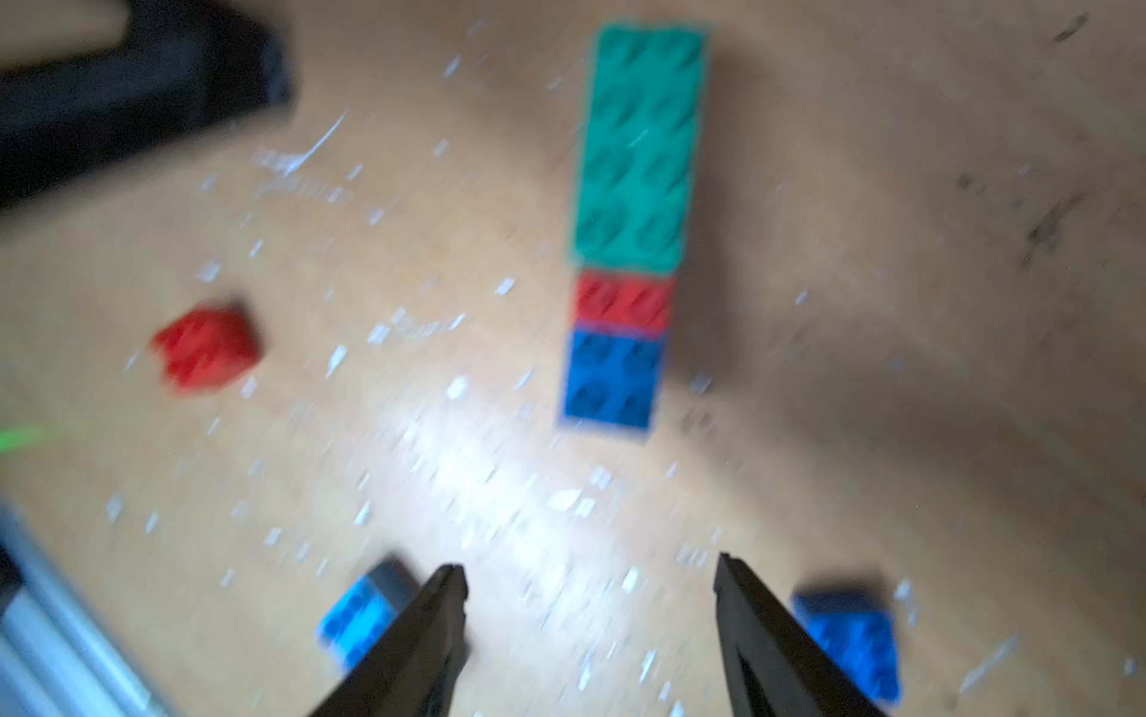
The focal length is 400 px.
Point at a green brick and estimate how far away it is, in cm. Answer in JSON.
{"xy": [642, 132], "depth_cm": 11.2}
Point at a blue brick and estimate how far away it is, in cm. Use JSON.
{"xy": [615, 364], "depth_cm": 13.1}
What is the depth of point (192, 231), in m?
0.22
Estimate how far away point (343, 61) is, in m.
0.21
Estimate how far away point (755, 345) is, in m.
0.18
